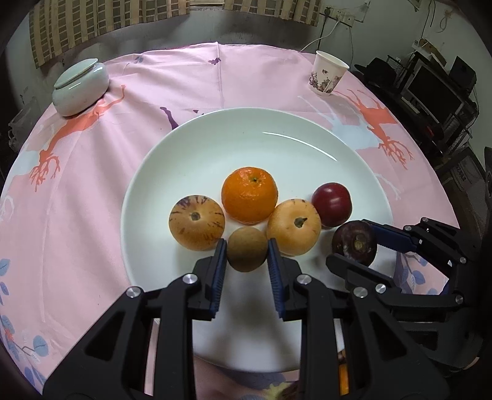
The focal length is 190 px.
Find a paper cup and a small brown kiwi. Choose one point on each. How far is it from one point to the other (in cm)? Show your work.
Paper cup: at (328, 70), depth ~ 27.2 cm
Small brown kiwi: at (248, 243), depth ~ 11.3 cm
Offset in the image plane ~ 30.5 cm
Depth offset = 27.2 - 11.3 = 15.9 cm
Distance = sqrt(offset in the image plane**2 + depth offset**2) = sqrt(30.5**2 + 15.9**2) = 34.4 cm
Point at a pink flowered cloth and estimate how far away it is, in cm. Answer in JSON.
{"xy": [98, 164], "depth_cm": 18.0}
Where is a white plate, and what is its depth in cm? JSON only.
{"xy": [246, 336], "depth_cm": 11.3}
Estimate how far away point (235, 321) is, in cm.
12.0
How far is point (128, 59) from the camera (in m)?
0.349
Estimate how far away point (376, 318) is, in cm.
4.9
